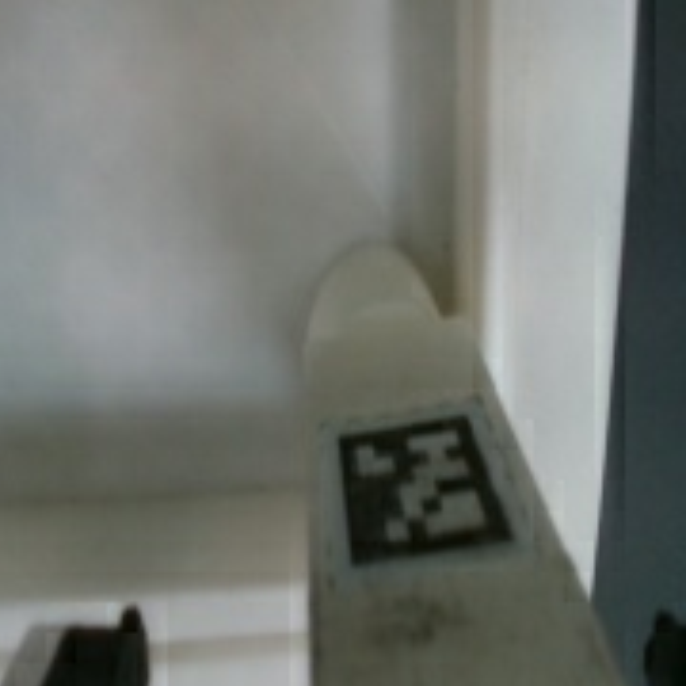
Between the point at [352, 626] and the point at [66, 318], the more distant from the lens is the point at [66, 318].
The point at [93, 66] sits 12.7cm from the camera.
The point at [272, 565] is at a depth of 12.9cm.
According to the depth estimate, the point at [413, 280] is 12.9cm from the camera.
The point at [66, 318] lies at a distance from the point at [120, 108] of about 3.0cm.
